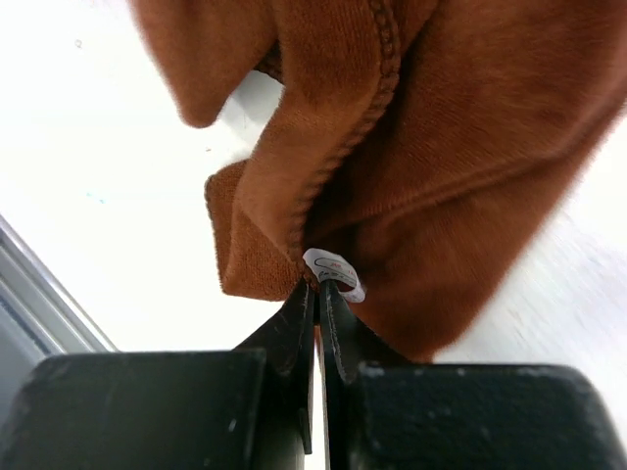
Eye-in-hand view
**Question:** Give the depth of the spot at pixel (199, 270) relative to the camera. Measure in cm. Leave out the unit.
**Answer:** 20.8

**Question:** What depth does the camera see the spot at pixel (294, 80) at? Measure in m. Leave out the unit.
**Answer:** 0.112

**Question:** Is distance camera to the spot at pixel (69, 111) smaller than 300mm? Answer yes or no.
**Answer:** Yes.

